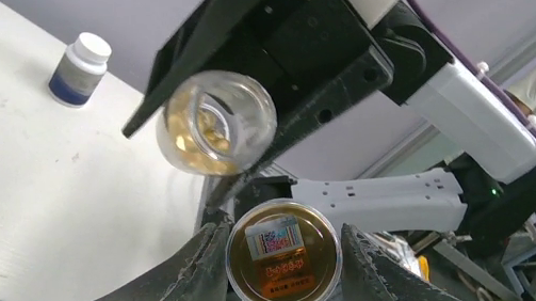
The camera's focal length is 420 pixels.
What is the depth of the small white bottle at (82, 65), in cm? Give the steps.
Actual size: about 9.4 cm
Endpoints: (64, 102), (98, 36)
Size in the image = sqrt((98 - 64)^2 + (102 - 36)^2) = 74 px
Distance from the camera = focal length * actual size / size in the image = 420 * 9.4 / 74 = 53.4 cm
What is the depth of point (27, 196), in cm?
41.5
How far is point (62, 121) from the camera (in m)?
0.510
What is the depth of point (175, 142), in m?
0.185
